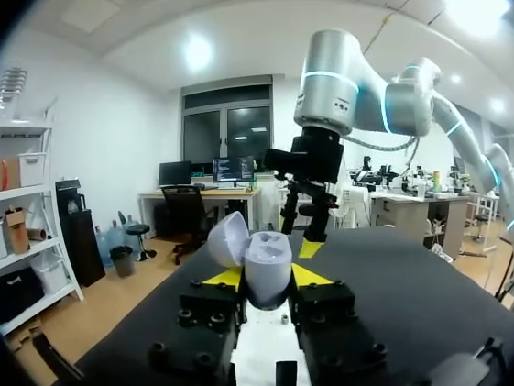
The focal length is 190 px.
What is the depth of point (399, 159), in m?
2.430
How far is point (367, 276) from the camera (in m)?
0.341
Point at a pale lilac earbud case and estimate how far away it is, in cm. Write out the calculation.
Location: (267, 254)
Edges: (223, 218), (286, 287)
Span in pixels = √((286 - 223)² + (287 - 218)²) = 93 px
Actual span ≈ 5.1 cm
Distance from the camera = focal length × actual span / span in pixels = 190 × 5.1 / 93 = 10.4 cm
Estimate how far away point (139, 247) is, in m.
1.928
